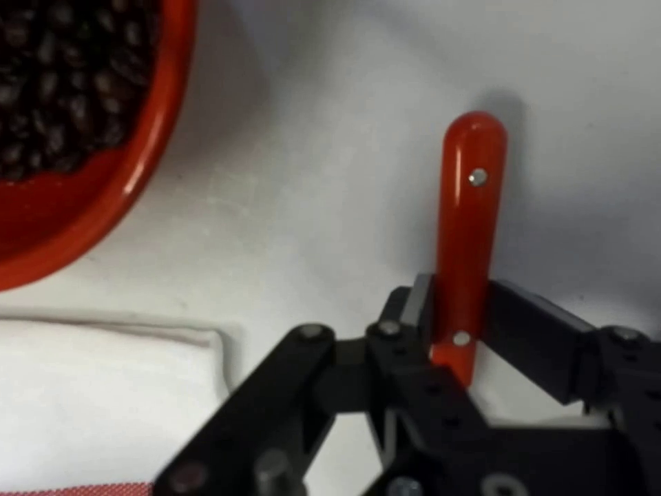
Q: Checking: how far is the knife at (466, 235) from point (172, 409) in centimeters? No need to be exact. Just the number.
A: 14
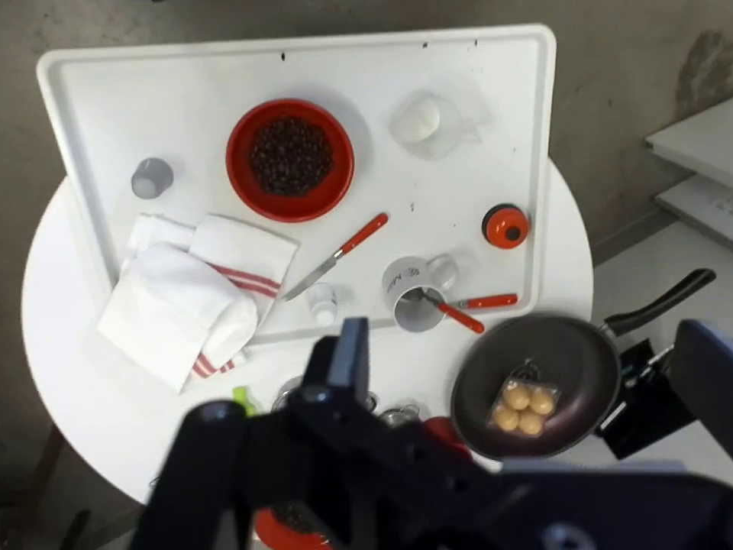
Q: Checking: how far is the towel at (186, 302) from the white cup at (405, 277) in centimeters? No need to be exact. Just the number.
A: 31
